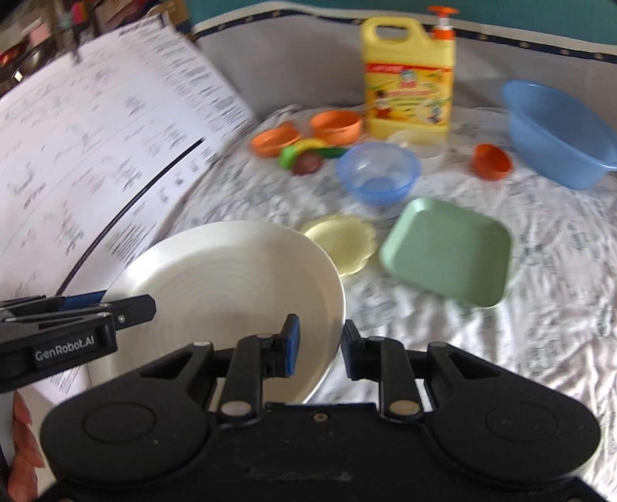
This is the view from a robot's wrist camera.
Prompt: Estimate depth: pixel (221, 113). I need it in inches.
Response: about 23.9in

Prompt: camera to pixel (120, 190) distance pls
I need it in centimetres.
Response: about 40.5cm

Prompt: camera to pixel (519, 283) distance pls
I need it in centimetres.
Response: about 26.1cm

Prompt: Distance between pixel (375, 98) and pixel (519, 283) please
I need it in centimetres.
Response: about 36.4cm

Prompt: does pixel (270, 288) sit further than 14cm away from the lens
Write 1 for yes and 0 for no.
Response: 1

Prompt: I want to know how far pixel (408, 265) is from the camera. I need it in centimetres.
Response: about 30.2cm

